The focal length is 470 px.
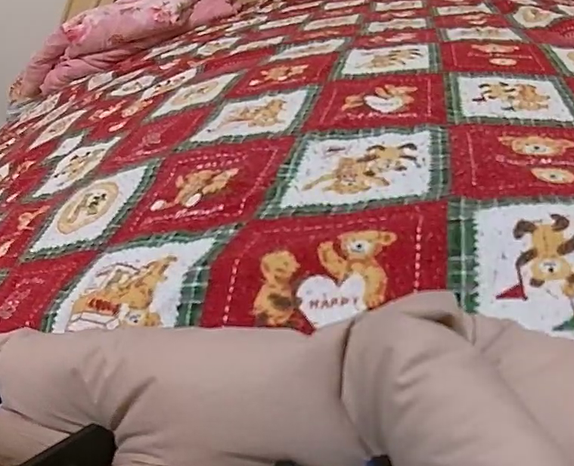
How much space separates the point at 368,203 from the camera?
20.9 cm

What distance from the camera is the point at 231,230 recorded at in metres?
0.220

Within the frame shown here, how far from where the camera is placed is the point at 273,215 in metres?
0.221

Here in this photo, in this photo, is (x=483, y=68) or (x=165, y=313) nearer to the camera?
(x=165, y=313)

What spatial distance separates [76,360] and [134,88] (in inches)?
22.42

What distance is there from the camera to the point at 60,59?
1.097 m

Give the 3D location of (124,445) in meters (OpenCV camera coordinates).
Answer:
(-0.052, 0.062, 0.126)

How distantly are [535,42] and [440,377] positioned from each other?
0.418 m

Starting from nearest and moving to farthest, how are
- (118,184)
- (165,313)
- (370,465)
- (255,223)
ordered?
(370,465)
(165,313)
(255,223)
(118,184)

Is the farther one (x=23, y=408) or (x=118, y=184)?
(x=118, y=184)

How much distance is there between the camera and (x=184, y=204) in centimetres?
25.8

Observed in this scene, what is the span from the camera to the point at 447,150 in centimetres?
23.5

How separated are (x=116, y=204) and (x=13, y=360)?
0.149 meters

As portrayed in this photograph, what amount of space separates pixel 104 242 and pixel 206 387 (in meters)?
0.162

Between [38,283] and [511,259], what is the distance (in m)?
0.244

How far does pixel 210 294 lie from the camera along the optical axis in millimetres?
182

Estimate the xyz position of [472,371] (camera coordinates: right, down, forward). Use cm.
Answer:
(3.9, 2.8, 9.0)

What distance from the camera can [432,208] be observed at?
0.614 feet

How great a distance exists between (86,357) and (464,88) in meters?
0.289

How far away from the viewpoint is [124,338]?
14.5 cm

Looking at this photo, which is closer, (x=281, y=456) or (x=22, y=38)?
(x=281, y=456)

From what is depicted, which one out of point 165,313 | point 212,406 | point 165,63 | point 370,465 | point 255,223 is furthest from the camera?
point 165,63

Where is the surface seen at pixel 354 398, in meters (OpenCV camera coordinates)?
(0.016, 0.039, 0.105)
